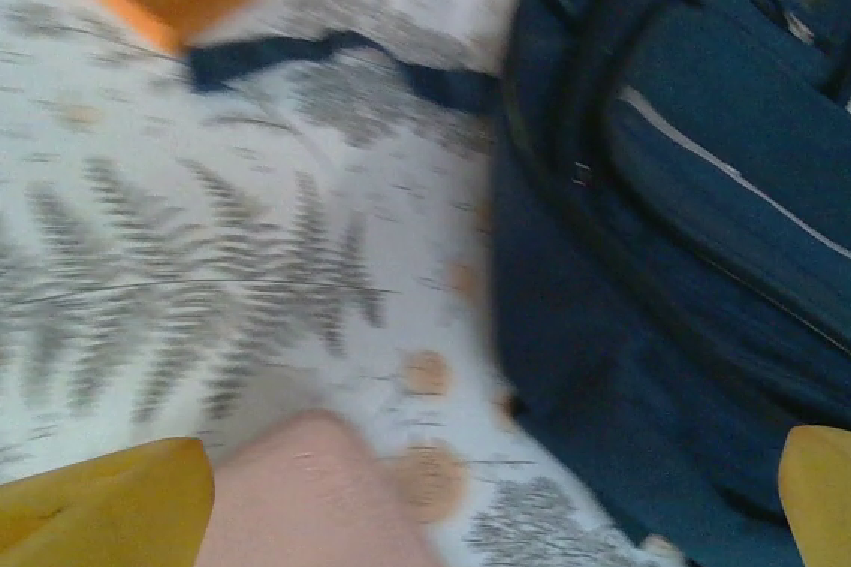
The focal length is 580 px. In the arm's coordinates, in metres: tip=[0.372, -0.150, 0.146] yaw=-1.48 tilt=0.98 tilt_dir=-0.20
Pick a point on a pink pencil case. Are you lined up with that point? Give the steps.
Pink pencil case: at (310, 525)
Going straight down, the gripper lands at: (366, 499)
Error right in the image: about -0.016 m
Error up in the image: about -0.007 m
Image right, in the arm's axes = (cos(yaw), sin(yaw)) = (cos(-1.48), sin(-1.48)) = (0.091, -0.996)
Image up, in the arm's axes = (-sin(yaw), cos(yaw)) = (0.996, 0.091)
Move = error right * image right + error up * image up = -0.016 * (0.091, -0.996) + (-0.007) * (0.996, 0.091) = (-0.008, 0.015) m
New position = tip + move = (0.372, -0.150) + (-0.008, 0.015) = (0.364, -0.135) m
Distance to move = sqrt((-0.008)^2 + 0.015^2) = 0.017 m
Lined up (within 0.02 m)? 0.017 < 0.02, so yes
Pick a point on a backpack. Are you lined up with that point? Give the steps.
Backpack: at (723, 102)
Going straight down, the gripper lands at: (366, 499)
Error right in the image: about 0.149 m
Error up in the image: about 0.174 m
Image right, in the arm's axes = (cos(yaw), sin(yaw)) = (cos(-1.48), sin(-1.48)) = (0.091, -0.996)
Image up, in the arm's axes = (-sin(yaw), cos(yaw)) = (0.996, 0.091)
Move = error right * image right + error up * image up = 0.149 * (0.091, -0.996) + 0.174 * (0.996, 0.091) = (0.187, -0.133) m
New position = tip + move = (0.372, -0.150) + (0.187, -0.133) = (0.559, -0.283) m
Distance to move = sqrt(0.187^2 + (-0.133)^2) = 0.229 m
Lined up (within 0.02 m)? 0.229 >= 0.02, so no
